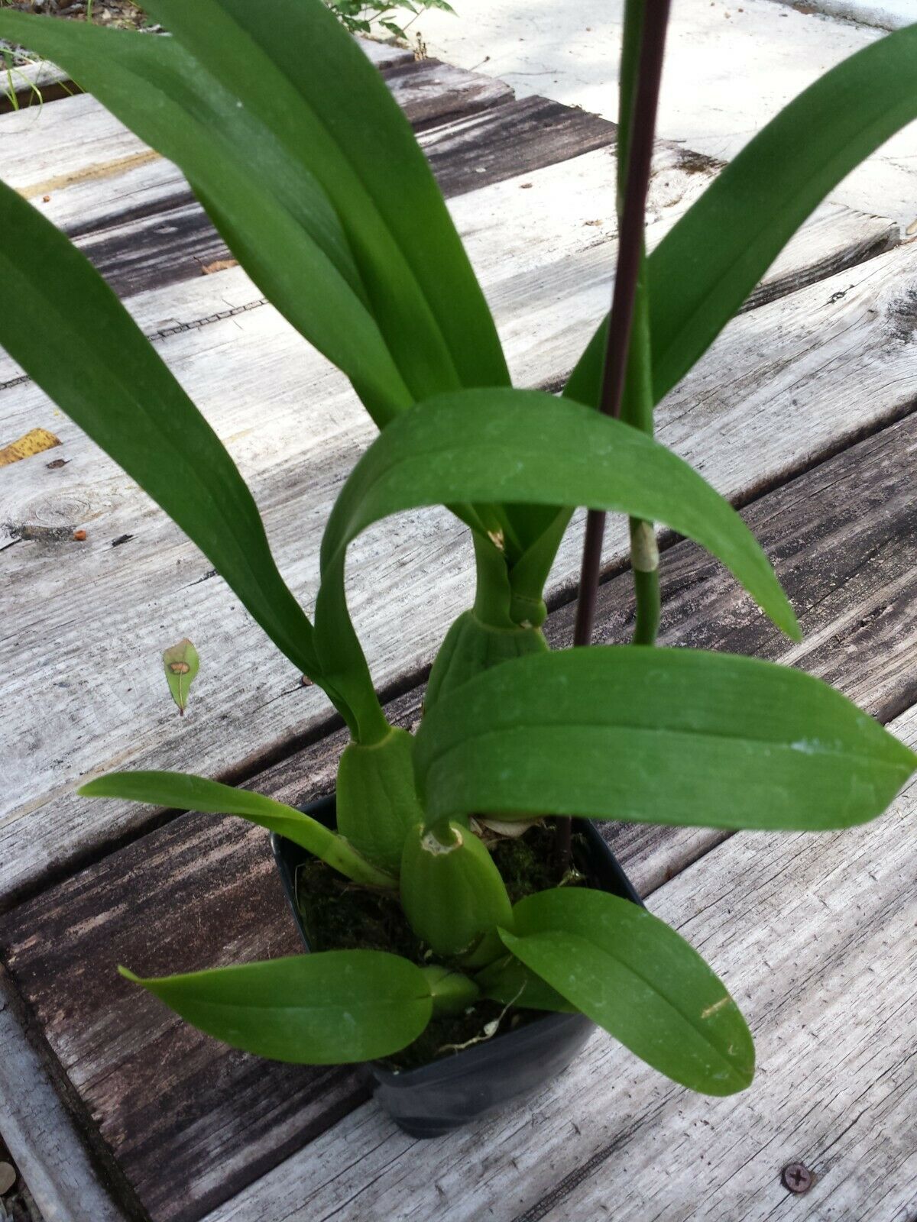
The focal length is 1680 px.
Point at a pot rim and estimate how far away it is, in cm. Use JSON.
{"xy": [487, 1045], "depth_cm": 54.5}
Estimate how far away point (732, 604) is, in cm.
79.5
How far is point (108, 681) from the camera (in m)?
0.772
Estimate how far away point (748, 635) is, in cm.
77.9
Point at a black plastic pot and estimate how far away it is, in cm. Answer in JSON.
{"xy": [490, 1060], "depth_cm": 55.6}
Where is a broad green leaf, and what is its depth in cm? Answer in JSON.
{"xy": [525, 470], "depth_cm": 40.8}
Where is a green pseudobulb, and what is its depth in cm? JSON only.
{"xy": [378, 798], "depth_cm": 57.4}
